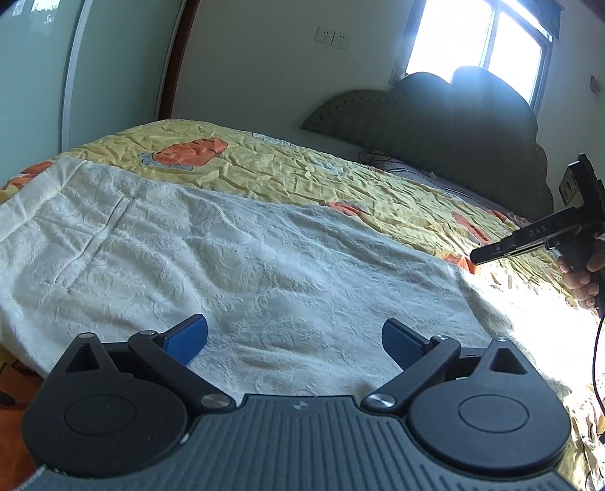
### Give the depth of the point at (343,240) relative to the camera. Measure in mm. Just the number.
272

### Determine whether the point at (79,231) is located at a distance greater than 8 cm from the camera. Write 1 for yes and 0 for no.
1

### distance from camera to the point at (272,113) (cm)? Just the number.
132.1

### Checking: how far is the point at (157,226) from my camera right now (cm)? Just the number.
19.7

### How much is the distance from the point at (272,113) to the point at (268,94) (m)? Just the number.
0.105

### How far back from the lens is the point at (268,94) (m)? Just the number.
1.268

